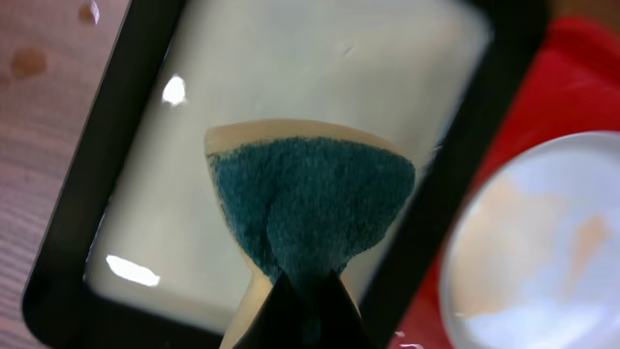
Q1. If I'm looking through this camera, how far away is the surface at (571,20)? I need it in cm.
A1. 18.6 cm or so.

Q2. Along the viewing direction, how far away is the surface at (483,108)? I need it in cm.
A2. 17.8 cm, roughly.

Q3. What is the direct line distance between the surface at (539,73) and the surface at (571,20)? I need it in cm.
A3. The distance is about 3.2 cm.

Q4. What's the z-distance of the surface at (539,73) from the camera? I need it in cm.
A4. The surface at (539,73) sits about 20.4 cm away.

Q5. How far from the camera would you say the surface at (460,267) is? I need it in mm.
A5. The surface at (460,267) sits about 221 mm away.

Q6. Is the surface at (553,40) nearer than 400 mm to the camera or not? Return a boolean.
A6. true

